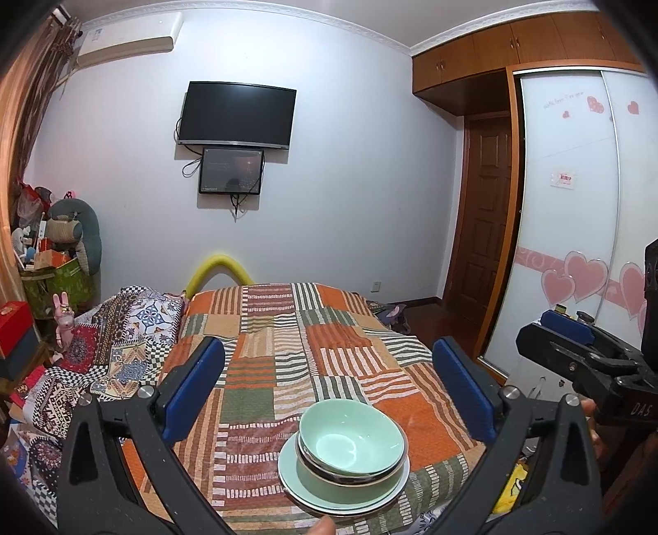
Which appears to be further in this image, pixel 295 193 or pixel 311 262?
pixel 311 262

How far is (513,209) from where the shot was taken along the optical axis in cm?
113.3

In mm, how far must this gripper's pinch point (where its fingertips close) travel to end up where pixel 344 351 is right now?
519

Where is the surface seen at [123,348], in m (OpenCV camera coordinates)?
(-0.653, 0.262, 0.569)

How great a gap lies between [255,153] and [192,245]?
0.698 metres

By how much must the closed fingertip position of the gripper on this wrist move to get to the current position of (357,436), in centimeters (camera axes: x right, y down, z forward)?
(4.1, 22.3, 18.7)

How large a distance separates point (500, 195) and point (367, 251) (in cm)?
129.1

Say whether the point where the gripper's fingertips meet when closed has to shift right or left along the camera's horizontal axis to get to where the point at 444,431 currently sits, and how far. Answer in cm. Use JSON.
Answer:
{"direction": "right", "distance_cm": 20.9}

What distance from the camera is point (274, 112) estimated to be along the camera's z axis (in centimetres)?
135.7

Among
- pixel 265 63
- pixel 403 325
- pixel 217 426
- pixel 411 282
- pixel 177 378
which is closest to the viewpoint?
pixel 177 378

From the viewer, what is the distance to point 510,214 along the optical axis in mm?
1156

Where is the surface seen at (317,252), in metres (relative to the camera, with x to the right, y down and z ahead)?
(-0.088, -0.099, 1.830)

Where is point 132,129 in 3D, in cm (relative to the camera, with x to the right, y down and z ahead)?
(-125.5, -86.5, 105.4)

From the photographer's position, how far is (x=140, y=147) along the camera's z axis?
1.120 meters

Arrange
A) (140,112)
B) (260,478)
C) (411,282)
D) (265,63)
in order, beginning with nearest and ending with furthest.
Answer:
(260,478) → (140,112) → (265,63) → (411,282)

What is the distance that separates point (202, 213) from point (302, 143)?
799mm

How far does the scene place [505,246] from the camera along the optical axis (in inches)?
47.26

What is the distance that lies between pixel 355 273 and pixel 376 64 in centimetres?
179.4

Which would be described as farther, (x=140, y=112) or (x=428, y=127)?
(x=428, y=127)

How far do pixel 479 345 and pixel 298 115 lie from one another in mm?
1936

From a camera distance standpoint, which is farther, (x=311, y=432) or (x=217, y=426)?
(x=217, y=426)

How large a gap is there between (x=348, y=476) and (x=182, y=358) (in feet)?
1.915

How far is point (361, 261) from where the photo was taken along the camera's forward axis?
201.4 centimetres

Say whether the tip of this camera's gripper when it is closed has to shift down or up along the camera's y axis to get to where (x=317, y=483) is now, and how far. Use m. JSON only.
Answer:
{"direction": "down", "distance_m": 0.230}

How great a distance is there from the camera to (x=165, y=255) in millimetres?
1384

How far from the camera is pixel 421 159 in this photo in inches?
78.44

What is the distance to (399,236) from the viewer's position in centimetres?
210.4
